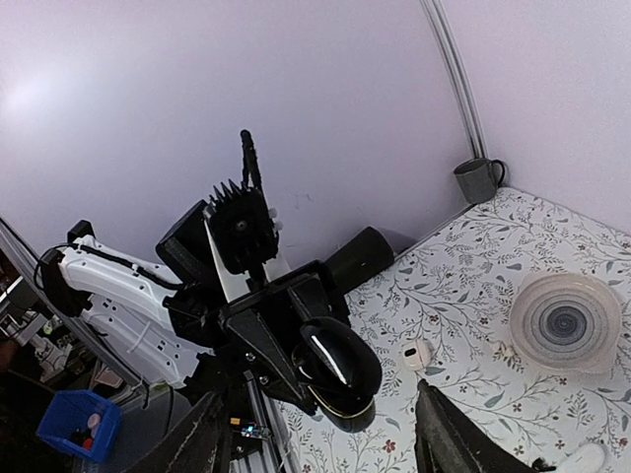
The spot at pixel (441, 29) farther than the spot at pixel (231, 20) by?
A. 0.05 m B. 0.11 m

B

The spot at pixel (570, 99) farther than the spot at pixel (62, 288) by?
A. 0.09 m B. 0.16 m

A

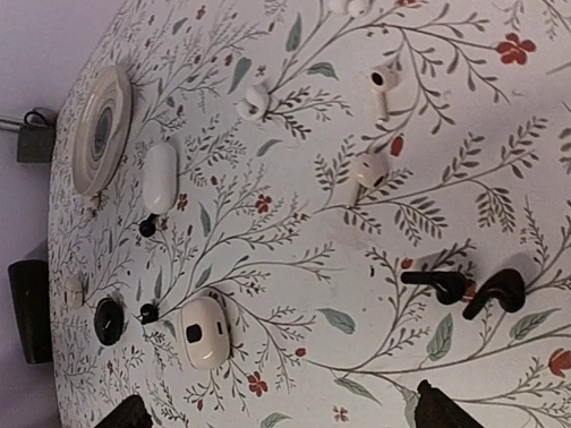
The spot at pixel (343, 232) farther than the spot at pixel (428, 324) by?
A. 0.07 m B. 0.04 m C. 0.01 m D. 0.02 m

B

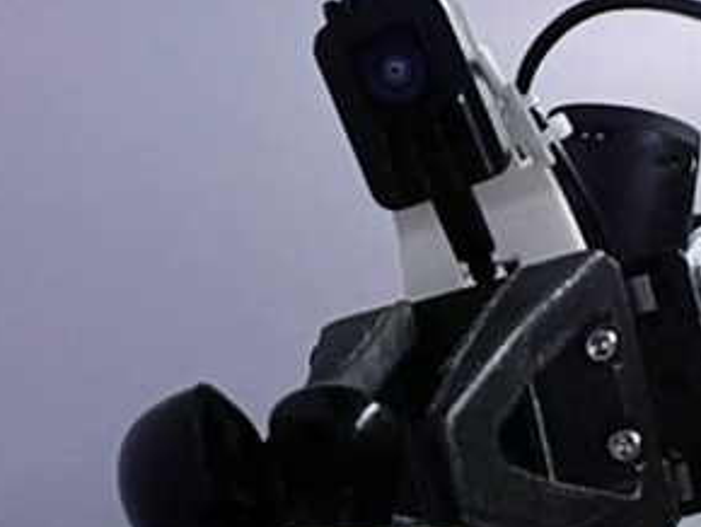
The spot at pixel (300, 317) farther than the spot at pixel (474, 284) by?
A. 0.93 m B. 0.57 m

B

